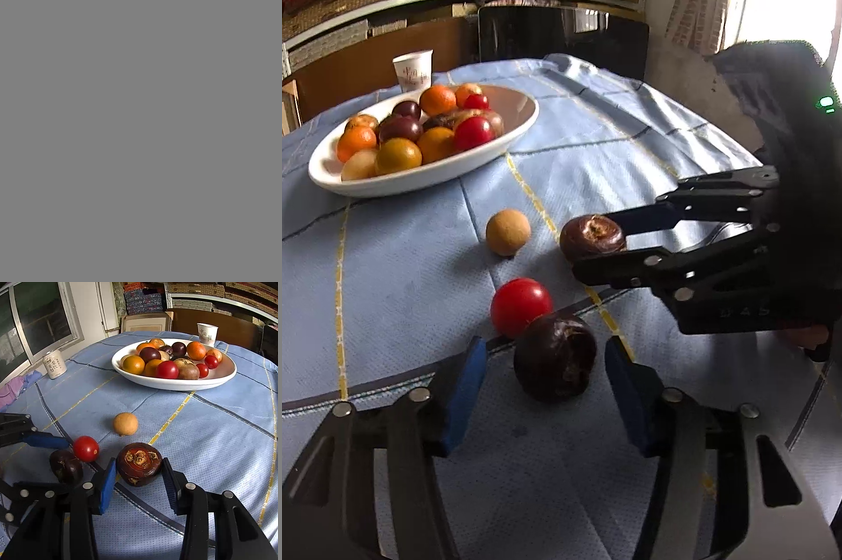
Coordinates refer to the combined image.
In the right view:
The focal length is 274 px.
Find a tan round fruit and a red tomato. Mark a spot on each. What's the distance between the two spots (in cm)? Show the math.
Tan round fruit: at (508, 232), depth ≈ 15.7 cm
Red tomato: at (520, 307), depth ≈ 12.3 cm
Offset in the image plane ≈ 4.1 cm
Depth offset = 15.7 − 12.3 = 3.4 cm
Straight-line distance = √(offset in the image plane² + depth offset²) = √(4.1² + 3.4²) = 5.3 cm
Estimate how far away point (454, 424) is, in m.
0.07
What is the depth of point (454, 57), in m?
0.88
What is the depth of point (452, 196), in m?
0.20
